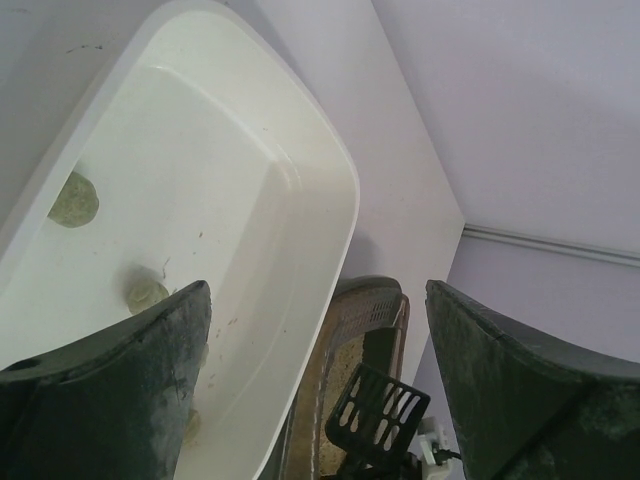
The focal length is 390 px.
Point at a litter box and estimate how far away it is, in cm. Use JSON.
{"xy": [221, 172], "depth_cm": 35.4}
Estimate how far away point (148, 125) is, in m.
0.290
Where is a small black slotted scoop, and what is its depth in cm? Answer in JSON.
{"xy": [376, 415], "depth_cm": 46.8}
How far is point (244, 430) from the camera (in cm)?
37.5
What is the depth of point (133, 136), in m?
0.283
